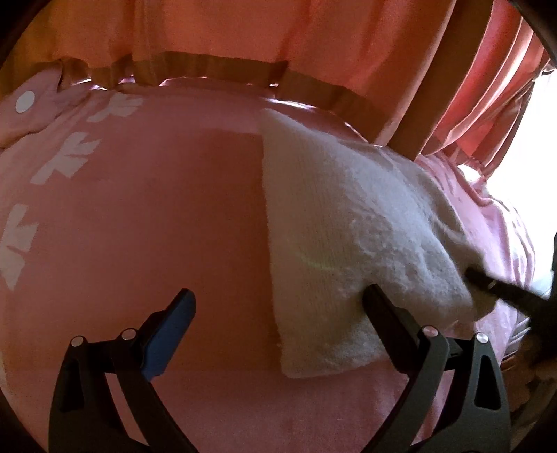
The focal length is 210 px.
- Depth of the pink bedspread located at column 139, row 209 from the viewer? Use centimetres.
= 16.5
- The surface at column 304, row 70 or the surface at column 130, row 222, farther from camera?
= surface at column 304, row 70
